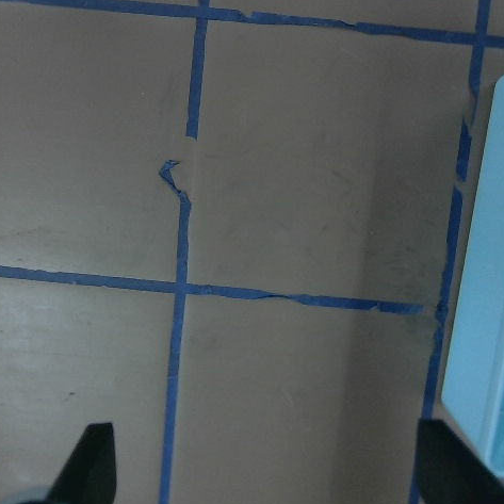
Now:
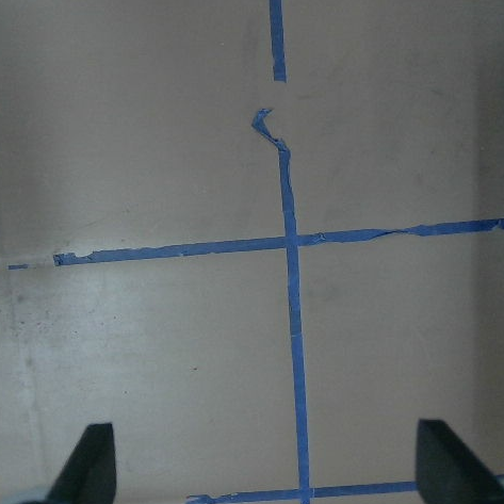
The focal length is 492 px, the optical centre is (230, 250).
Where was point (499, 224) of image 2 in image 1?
[377, 305]
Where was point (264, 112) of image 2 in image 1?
[172, 163]
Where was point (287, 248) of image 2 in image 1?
[175, 294]
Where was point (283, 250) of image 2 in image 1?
[172, 295]
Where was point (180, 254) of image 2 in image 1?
[73, 282]
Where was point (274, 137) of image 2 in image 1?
[178, 189]
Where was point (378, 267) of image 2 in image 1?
[259, 327]
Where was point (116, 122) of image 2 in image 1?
[31, 147]
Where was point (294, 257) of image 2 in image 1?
[181, 303]
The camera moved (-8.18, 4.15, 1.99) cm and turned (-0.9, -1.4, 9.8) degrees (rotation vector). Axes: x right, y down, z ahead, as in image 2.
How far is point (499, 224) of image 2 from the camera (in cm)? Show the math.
Match in image 1: (377, 305)
Lens distortion: small
Without the rotation = (377, 305) rotated by (0.9, 1.4, -9.8) degrees = (397, 271)
Shift in x = 397 - 499 = -102 px
Pixels from centre = 397 - 230 = 167 px
Depth = (focal length * move right - pixels from centre * move ahead) / shift = (492 * (-8.18) - 167 * 1.99) / (-102) = (-4024.56 - 332.33) / (-102) = -4356.89 / (-102) = 42.7 cm
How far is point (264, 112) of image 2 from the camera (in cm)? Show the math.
Match in image 1: (172, 163)
Lens distortion: small
Without the rotation = (172, 163) rotated by (0.9, 1.4, -9.8) degrees = (169, 165)
Shift in x = 169 - 264 = -95 px
Pixels from centre = 169 - 230 = -61 px
Depth = (focal length * move right - pixels from centre * move ahead) / shift = (492 * (-8.18) - (-61) * 1.99) / (-95) = (-4024.56 - (-121.39)) / (-95) = -3903.17 / (-95) = 41.1 cm
